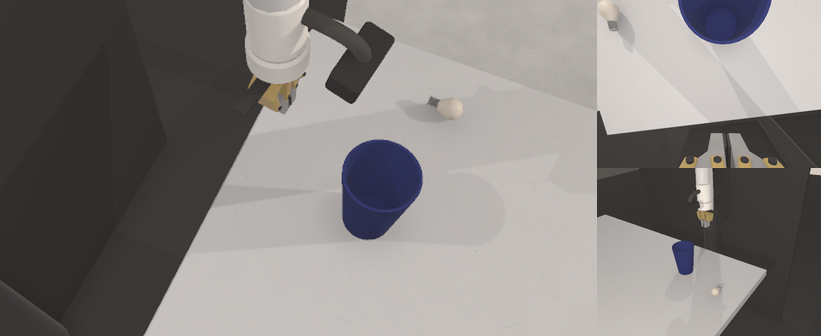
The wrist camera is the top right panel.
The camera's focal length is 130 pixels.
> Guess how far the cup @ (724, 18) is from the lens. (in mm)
222 mm.
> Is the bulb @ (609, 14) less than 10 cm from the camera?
No.
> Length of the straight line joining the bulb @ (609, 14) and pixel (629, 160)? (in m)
1.170 m.
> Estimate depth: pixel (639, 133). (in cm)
98.7 cm.
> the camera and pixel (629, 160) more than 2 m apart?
No.
